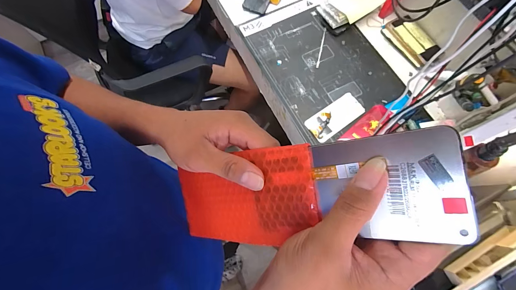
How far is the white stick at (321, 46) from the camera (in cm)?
79.1
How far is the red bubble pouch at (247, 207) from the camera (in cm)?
25.6
